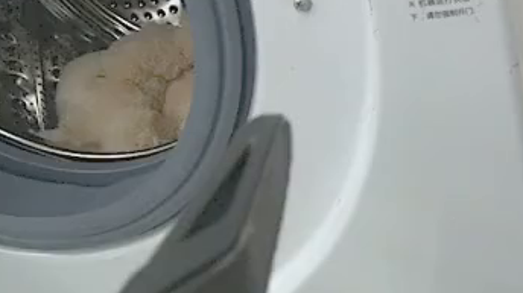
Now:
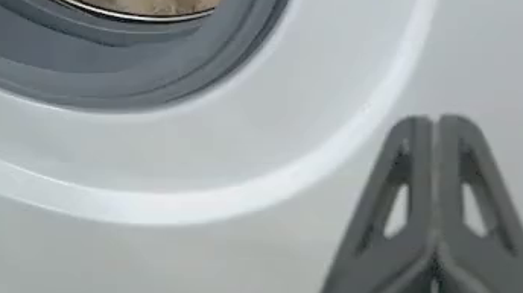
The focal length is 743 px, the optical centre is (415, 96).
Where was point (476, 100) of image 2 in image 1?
[439, 171]
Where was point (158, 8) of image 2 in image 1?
[141, 143]
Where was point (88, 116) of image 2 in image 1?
[83, 256]
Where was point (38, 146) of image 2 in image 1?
out of view
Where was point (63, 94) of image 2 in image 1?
[56, 240]
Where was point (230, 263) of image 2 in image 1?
out of view
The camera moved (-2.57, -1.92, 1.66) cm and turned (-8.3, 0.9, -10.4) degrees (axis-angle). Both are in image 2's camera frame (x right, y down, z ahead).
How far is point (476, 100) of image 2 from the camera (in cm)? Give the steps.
Same point in image 1: (439, 171)
Lens distortion: small
With the camera's turn undone = (439, 171) rotated by (8.3, -0.9, 10.4) degrees = (423, 66)
Shift in x = 423 - 476 = -53 px
Pixels from centre = 423 - 415 = 8 px
Depth = (focal length × move right - pixels from centre × move ahead) / shift = (743 × (-2.57) - 8 × 1.66) / (-53) = (-1909.51 - 13.28) / (-53) = -1922.79 / (-53) = 36.3 cm
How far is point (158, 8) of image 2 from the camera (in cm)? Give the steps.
Same point in image 1: (141, 143)
Lens distortion: small
With the camera's turn undone = (141, 143) rotated by (8.3, -0.9, 10.4) degrees = (132, -16)
Shift in x = 132 - 158 = -26 px
Pixels from centre = 132 - 415 = -283 px
Depth = (focal length × move right - pixels from centre × move ahead) / shift = (743 × (-2.57) - (-283) × 1.66) / (-26) = (-1909.51 - (-469.78)) / (-26) = -1439.73 / (-26) = 55.4 cm
